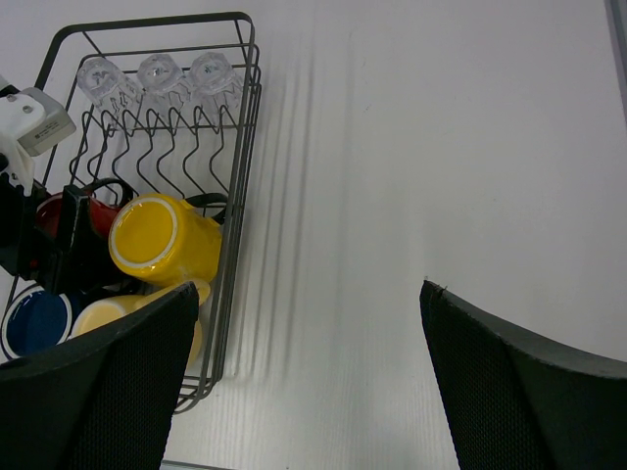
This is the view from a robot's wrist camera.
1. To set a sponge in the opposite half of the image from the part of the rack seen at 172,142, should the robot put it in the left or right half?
right
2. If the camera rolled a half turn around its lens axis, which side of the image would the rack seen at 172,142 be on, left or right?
right
